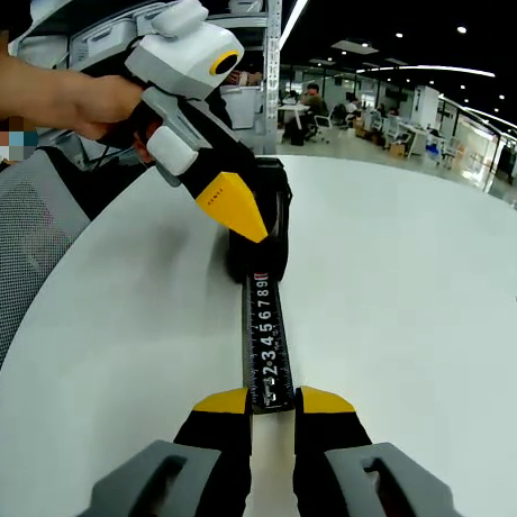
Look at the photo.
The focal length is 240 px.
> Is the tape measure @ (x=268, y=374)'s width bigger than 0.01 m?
Yep
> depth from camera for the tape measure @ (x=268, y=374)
0.116 m
